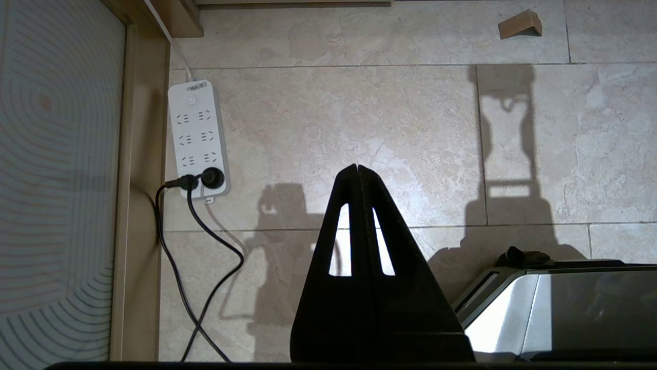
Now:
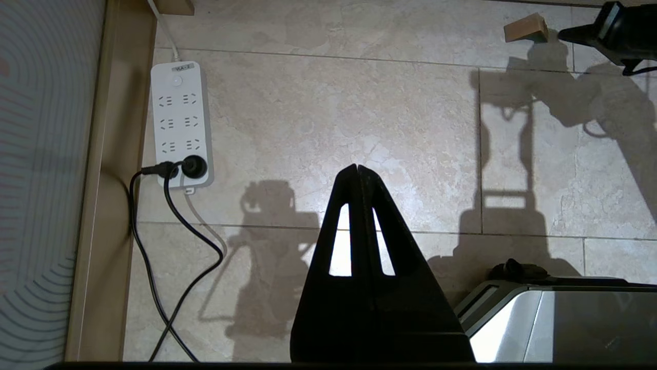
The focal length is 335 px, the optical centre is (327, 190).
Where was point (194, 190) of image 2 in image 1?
[213, 200]
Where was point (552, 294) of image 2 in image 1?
[548, 276]
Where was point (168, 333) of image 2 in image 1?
[198, 332]
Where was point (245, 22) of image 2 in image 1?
[251, 40]
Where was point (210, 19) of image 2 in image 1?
[219, 39]
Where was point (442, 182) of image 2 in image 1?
[446, 178]
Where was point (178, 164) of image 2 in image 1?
[198, 177]
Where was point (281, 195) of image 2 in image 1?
[294, 199]
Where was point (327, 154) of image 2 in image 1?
[335, 159]
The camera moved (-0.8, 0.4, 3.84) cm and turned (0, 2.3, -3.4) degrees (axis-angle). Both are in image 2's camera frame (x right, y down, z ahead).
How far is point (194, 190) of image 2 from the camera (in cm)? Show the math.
Match in image 1: (213, 200)
Lens distortion: small
Without the rotation = (213, 200) rotated by (0, -2.3, 3.4) degrees = (197, 193)
Parallax in x = 197 - 194 = 3 px, too small to triangulate
Depth ≈ 60.3 cm
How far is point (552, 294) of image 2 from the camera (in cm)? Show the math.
Match in image 1: (548, 276)
Lens distortion: small
Without the rotation = (548, 276) rotated by (0, -2.3, 3.4) degrees = (524, 286)
Parallax in x = 524 - 552 = -28 px
Pixels from centre = 524 - 327 = 197 px
Depth = (focal length * move right - pixels from centre * move ahead) / parallax = (335 * (-0.8) - 197 * 3.84) / (-28) = (-268 - 756.48) / (-28) = -1024.48 / (-28) = 36.6 cm
